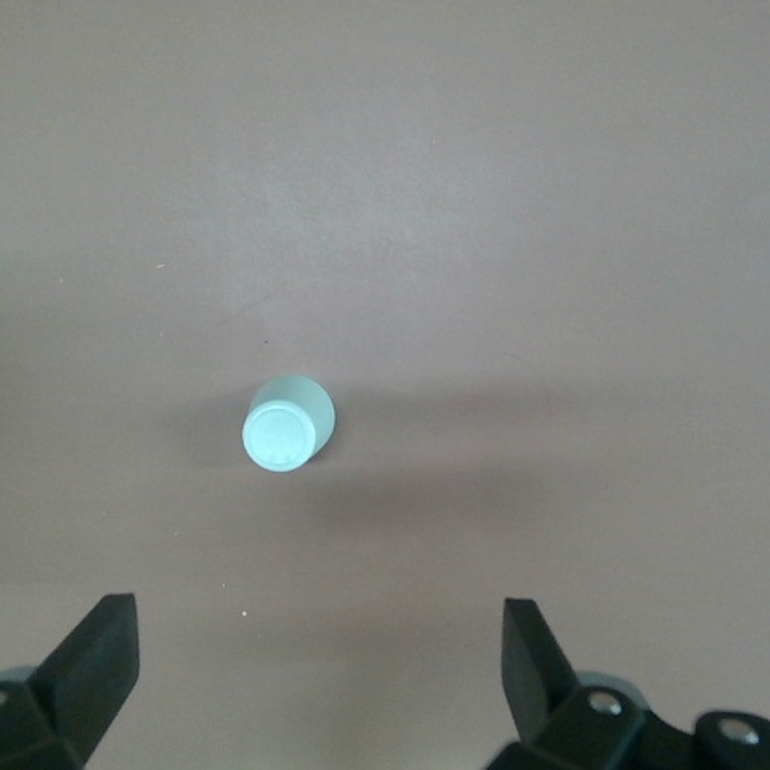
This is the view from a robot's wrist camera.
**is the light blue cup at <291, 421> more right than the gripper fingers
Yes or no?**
no

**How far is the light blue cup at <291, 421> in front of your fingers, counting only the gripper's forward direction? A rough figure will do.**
31 cm

